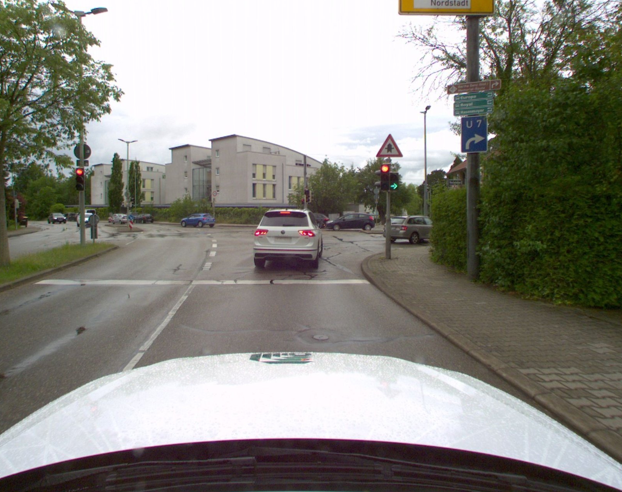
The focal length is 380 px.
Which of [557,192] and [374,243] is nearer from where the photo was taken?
[557,192]

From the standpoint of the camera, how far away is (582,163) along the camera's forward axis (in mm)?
6123

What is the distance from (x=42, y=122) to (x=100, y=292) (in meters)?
5.14

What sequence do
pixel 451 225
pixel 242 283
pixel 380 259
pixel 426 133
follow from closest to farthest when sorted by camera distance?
pixel 242 283
pixel 451 225
pixel 380 259
pixel 426 133

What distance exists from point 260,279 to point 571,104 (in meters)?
6.40

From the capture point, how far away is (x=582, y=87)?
19.2ft

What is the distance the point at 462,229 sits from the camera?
9.18 meters

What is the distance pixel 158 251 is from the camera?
45.2 feet

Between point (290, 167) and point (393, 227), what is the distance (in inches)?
1617

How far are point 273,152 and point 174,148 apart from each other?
19.2 m

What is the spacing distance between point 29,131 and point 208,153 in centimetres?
5846

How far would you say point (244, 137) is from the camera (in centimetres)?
5409

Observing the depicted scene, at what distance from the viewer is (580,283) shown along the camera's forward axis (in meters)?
6.07

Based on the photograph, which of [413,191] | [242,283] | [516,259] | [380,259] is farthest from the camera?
[413,191]

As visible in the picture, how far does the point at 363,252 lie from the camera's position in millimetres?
15133

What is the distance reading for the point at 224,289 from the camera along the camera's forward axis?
7477 mm

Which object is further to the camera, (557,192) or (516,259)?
(516,259)

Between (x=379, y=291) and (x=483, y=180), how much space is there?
2835 millimetres

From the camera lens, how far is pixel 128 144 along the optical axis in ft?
117

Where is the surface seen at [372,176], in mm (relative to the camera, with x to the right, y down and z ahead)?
(9422, -10961, 60203)

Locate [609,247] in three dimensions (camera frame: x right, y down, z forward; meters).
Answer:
(4.24, -0.01, 5.89)

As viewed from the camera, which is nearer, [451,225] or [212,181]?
[451,225]

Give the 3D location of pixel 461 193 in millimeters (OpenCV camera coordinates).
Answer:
(3494, -1251, 9214)
